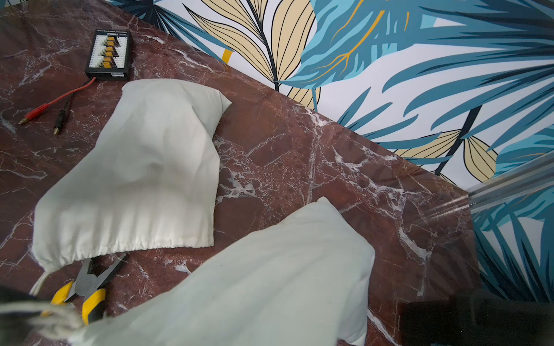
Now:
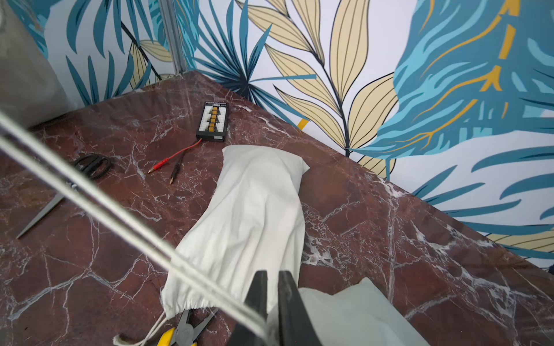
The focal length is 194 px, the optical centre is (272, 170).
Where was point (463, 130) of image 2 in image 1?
[374, 47]
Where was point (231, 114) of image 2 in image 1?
[136, 46]
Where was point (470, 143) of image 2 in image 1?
[380, 61]
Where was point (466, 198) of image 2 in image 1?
[378, 120]
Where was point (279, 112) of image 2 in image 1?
[198, 42]
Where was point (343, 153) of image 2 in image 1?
[272, 87]
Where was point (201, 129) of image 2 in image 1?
[92, 65]
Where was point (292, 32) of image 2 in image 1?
out of view
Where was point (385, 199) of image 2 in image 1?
[310, 129]
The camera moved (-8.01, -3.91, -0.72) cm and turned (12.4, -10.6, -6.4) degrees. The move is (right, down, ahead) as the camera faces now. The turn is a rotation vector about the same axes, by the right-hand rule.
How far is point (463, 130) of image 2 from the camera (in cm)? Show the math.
In image 1: (374, 47)
Lens distortion: small, but non-square pixels can throw off triangulation
Depth by eye ≈ 35.7 cm
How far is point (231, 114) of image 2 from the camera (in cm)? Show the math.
In image 1: (136, 46)
Lens distortion: small, but non-square pixels can throw off triangulation
Depth by eye ≈ 56.8 cm
